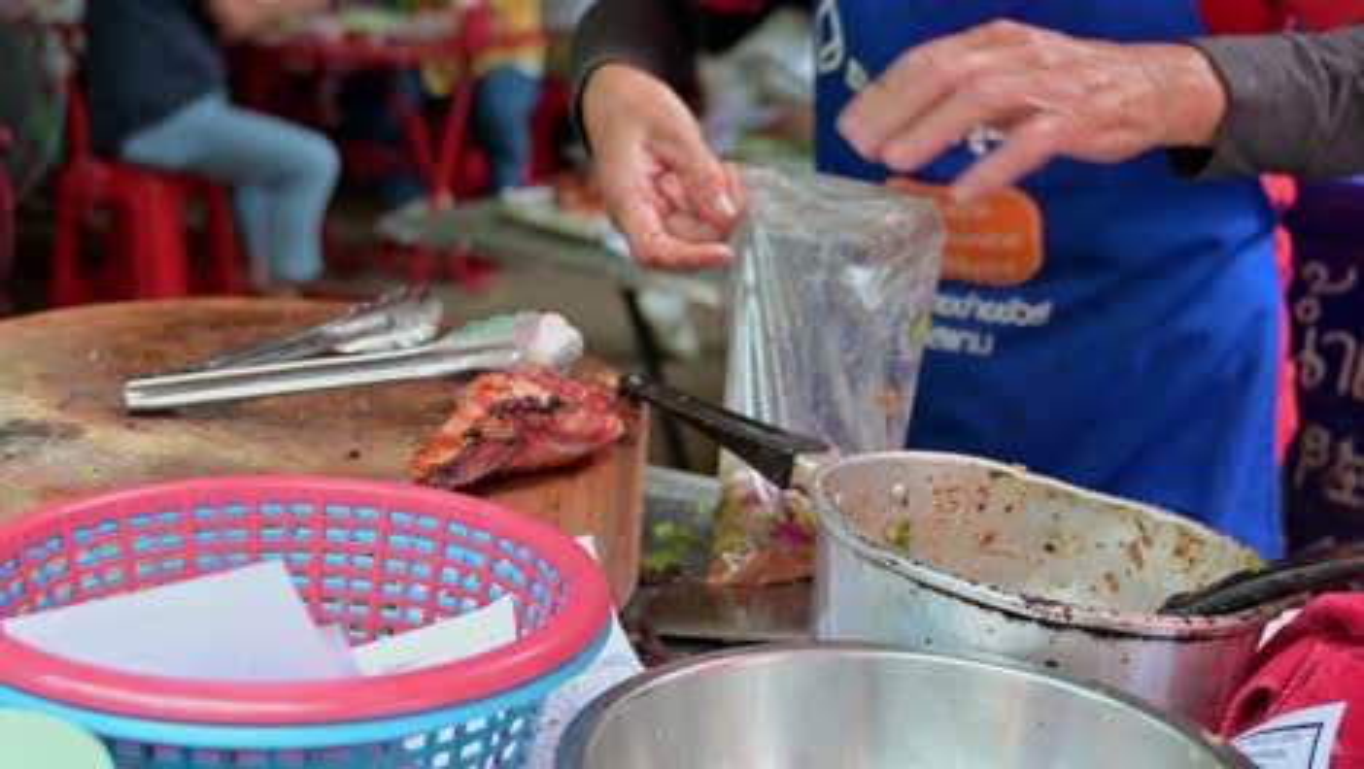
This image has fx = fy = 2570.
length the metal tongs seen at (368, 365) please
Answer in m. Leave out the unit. 0.24
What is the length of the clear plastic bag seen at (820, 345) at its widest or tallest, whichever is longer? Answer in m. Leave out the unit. 0.22
